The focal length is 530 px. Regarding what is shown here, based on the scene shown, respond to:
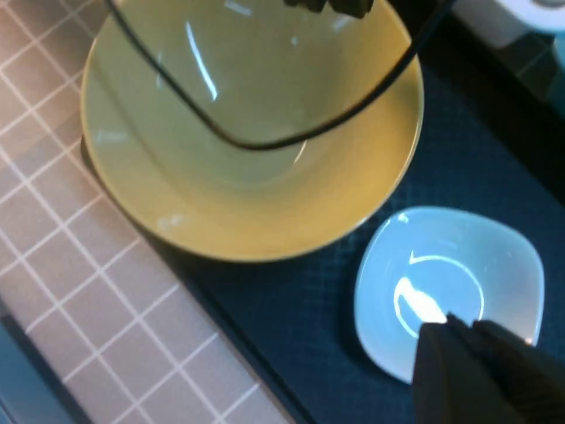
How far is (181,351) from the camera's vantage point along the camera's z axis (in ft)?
1.293

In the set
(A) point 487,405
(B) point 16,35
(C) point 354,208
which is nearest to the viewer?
(A) point 487,405

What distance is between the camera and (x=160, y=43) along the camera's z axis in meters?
0.395

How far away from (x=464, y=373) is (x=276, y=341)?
1.020 feet

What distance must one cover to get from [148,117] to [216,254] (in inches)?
5.01

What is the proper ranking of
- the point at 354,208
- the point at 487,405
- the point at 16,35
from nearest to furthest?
the point at 487,405 → the point at 354,208 → the point at 16,35

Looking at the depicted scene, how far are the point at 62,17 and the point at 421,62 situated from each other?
0.303 meters

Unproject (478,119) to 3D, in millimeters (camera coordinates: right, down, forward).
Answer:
(157, -74, 438)

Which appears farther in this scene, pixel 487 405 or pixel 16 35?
pixel 16 35

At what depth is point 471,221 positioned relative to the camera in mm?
387

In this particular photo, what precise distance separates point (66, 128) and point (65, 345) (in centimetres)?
17.2

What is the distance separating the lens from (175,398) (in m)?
0.387

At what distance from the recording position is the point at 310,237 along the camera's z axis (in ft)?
1.157

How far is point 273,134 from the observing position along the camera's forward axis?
0.419 meters

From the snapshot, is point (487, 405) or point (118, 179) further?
point (118, 179)

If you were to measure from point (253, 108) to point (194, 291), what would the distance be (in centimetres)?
15.0

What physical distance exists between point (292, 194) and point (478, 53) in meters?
0.197

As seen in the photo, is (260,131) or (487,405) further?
(260,131)

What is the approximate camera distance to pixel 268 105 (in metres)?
0.422

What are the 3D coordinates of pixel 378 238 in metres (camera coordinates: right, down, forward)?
(0.068, 0.019, 0.384)

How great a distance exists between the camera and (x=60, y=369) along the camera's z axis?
38.9 cm

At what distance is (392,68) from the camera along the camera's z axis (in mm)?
363

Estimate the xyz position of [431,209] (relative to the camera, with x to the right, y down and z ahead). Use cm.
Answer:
(10.7, -0.1, 38.7)
